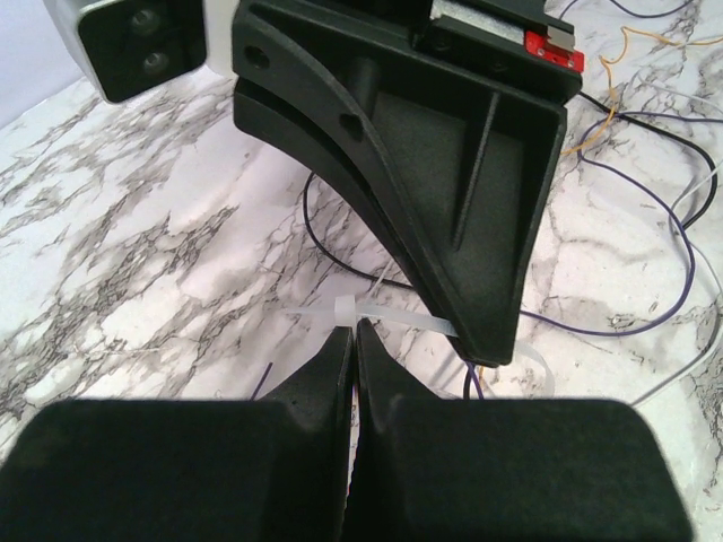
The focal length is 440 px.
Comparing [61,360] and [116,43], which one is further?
[61,360]

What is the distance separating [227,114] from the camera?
0.401 meters

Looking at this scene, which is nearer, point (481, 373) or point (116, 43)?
point (116, 43)

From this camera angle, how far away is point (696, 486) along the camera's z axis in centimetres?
18.9

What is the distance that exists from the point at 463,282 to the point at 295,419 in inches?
3.83

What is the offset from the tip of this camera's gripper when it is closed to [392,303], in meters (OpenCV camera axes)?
(0.025, 0.000, 0.115)

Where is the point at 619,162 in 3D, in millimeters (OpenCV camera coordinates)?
(172, -74, 291)

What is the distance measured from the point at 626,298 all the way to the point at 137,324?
11.73 inches

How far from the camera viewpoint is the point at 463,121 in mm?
139

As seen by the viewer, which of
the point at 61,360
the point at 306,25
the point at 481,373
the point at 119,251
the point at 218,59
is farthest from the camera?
the point at 119,251

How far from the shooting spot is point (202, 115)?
407mm

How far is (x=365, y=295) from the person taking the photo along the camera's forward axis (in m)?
0.271

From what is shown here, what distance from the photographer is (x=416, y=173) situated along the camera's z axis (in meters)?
0.133

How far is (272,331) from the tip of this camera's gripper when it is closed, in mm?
130

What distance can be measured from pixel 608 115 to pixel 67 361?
16.05 inches

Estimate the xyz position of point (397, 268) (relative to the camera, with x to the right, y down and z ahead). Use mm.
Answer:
(22, -3, 278)

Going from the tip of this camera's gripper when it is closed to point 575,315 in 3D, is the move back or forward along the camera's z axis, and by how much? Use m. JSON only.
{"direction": "forward", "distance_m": 0.090}

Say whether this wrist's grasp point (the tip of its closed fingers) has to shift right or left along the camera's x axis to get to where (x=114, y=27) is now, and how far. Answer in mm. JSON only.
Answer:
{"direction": "left", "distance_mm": 68}

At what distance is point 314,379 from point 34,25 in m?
0.590

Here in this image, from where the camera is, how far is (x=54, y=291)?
1.053ft

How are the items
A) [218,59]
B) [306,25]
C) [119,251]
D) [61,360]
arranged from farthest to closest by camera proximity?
[119,251], [61,360], [218,59], [306,25]

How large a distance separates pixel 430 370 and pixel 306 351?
0.072 metres

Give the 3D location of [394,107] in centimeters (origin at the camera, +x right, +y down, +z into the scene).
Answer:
(1.0, -5.1, 13.5)

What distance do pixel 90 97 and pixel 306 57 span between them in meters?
0.457

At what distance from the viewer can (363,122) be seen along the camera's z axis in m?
0.120

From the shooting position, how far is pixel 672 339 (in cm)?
22.4

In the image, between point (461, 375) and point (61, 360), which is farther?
point (61, 360)
